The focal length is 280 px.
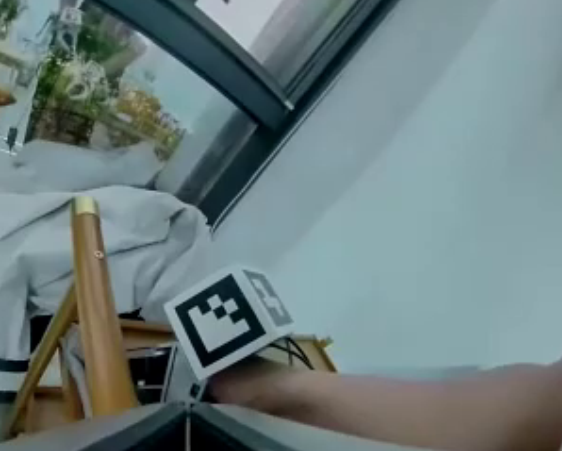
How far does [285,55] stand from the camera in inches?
29.44

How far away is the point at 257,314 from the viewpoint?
7.62 inches

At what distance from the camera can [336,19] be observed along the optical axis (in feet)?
2.464

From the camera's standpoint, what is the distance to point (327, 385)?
0.648 feet

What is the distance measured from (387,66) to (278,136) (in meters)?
0.337

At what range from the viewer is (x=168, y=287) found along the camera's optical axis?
55.0cm

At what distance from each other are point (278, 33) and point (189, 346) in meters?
0.774

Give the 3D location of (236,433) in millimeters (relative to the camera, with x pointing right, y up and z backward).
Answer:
(-10, -63, -74)

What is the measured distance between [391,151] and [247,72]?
372mm

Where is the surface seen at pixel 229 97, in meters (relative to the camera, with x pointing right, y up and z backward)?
(-0.116, 0.328, -0.705)

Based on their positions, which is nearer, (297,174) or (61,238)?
(61,238)

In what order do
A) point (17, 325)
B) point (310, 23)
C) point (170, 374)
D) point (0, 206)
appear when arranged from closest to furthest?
point (170, 374) < point (17, 325) < point (0, 206) < point (310, 23)

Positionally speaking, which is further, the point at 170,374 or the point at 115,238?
the point at 115,238

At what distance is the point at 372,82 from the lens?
73.2cm

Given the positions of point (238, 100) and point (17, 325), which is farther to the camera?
point (238, 100)

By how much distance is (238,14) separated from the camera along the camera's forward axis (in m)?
0.608

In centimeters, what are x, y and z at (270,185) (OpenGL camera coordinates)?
(-2.6, 10.9, -80.8)

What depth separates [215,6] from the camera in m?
0.566

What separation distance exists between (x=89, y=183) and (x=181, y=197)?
13.48 inches

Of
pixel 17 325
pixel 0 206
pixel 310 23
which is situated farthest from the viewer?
pixel 310 23

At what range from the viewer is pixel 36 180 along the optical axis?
58.5 cm

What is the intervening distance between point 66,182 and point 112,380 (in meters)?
0.728

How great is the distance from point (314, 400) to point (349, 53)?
2.752 ft
